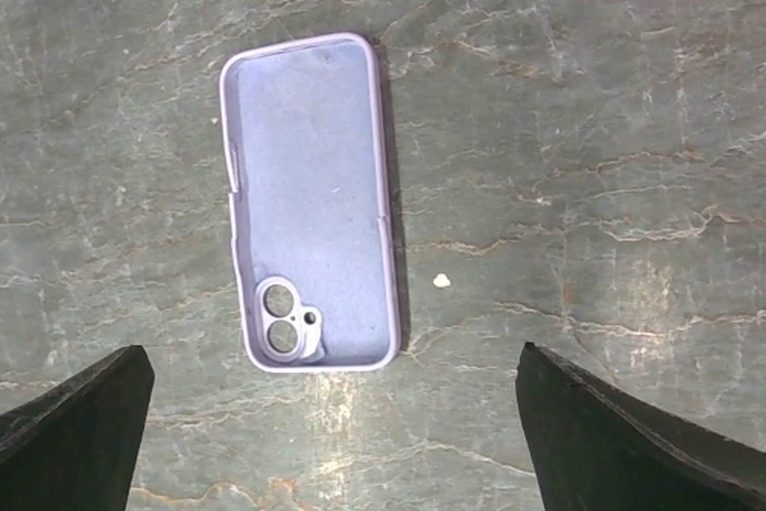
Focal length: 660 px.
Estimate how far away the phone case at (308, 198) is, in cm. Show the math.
Physical size: about 15.6 cm
Endpoints: (296, 41), (322, 370)
Size in the image = sqrt((322 - 296)^2 + (370 - 41)^2) = 330 px
Distance = focal length * physical size / size in the image = 660 * 15.6 / 330 = 31.2 cm
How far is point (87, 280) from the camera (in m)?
0.358
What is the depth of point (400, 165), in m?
0.297
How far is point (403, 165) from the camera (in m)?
0.296
